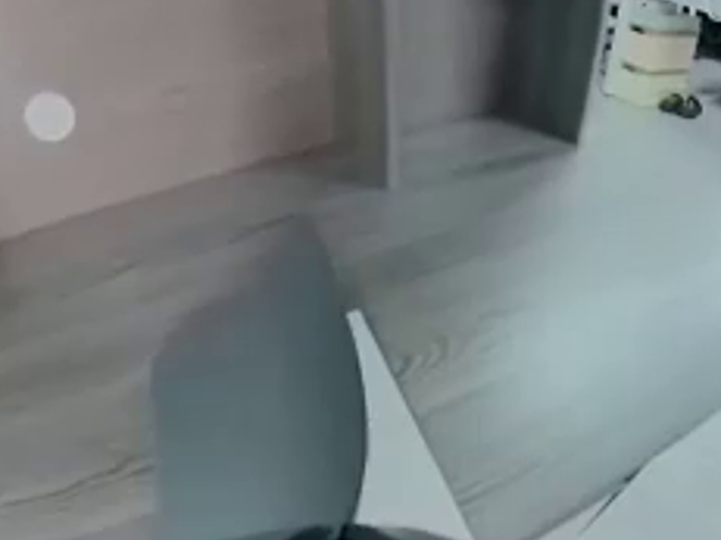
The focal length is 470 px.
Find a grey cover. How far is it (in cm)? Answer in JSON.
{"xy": [260, 401], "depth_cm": 28.8}
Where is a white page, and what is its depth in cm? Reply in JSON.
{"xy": [413, 463], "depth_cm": 24.6}
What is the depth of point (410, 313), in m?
0.337
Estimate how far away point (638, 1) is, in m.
2.120
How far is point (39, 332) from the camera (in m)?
0.350
